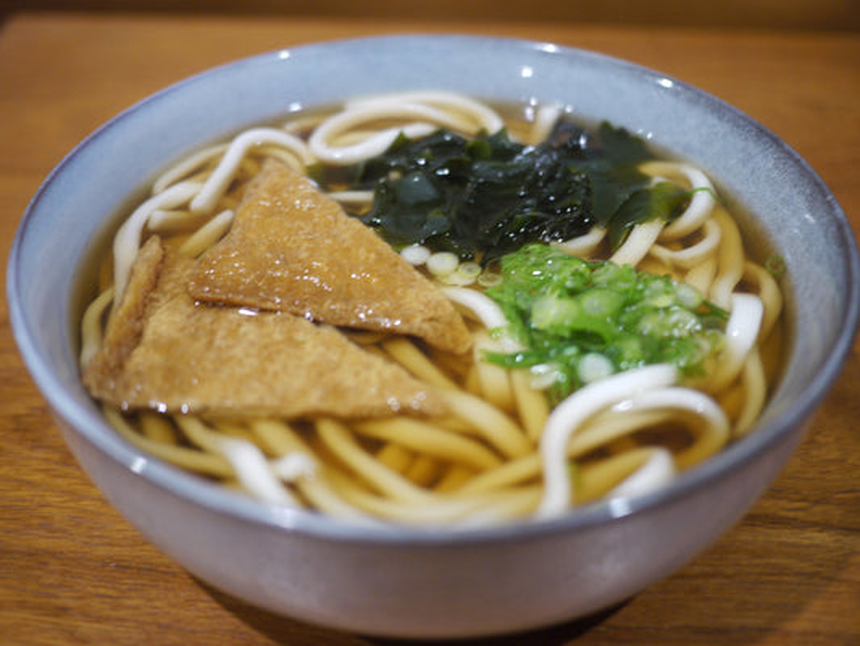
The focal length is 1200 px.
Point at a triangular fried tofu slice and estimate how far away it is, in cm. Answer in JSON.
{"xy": [236, 357], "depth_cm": 26.0}
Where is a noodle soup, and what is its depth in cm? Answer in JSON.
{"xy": [434, 315], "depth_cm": 27.9}
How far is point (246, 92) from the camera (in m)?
0.354
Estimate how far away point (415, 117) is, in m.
0.368
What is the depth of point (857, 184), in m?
0.374
